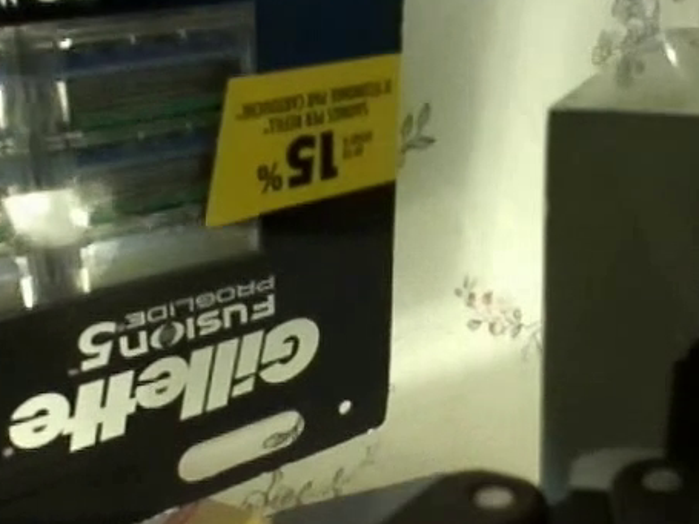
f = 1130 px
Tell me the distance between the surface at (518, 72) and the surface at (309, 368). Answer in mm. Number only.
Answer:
89
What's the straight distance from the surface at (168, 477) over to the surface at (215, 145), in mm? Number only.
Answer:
76
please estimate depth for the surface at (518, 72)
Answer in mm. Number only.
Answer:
279
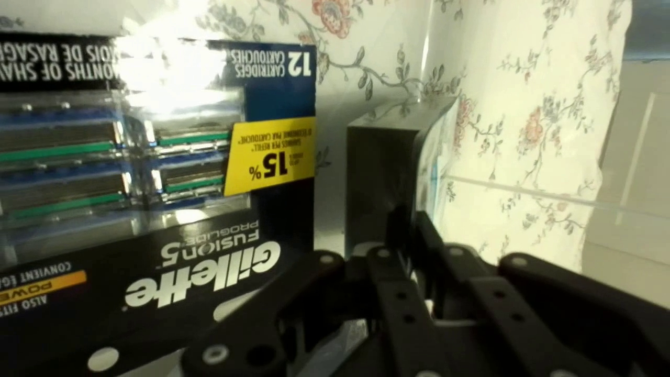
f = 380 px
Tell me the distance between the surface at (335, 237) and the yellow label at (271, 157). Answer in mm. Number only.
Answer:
76
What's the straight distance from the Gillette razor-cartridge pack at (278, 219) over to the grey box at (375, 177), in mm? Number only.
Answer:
55
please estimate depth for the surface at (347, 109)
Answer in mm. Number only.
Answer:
205
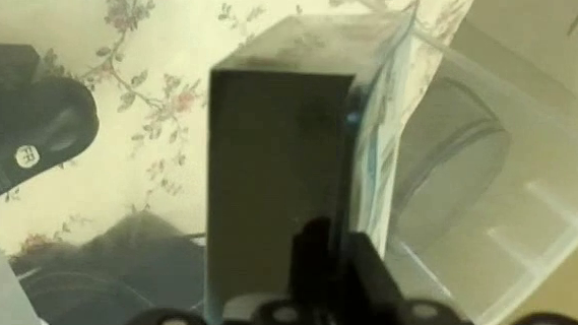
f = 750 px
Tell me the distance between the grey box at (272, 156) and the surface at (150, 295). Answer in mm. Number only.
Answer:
434
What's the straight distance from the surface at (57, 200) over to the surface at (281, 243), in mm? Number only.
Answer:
360
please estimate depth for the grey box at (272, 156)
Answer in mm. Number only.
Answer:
142
